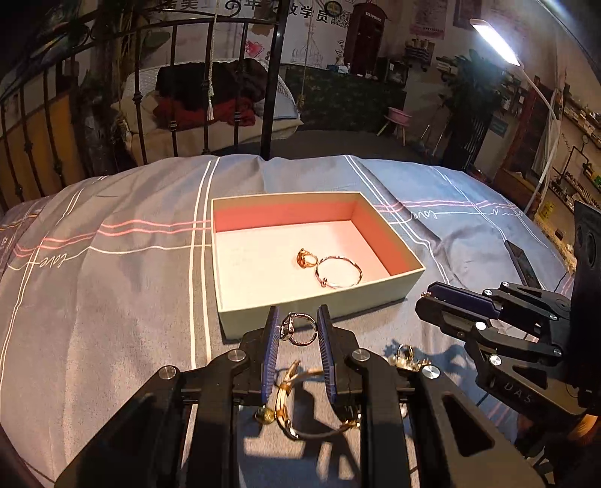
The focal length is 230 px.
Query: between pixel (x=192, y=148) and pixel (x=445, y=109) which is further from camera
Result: pixel (x=445, y=109)
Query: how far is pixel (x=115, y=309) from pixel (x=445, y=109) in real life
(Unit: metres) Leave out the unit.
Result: 3.270
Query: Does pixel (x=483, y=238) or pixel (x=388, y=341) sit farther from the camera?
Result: pixel (x=483, y=238)
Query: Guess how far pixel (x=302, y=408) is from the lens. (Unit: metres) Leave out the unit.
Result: 0.146
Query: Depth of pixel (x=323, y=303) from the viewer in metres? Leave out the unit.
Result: 0.182
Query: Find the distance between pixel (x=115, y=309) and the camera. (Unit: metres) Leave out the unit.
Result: 0.167
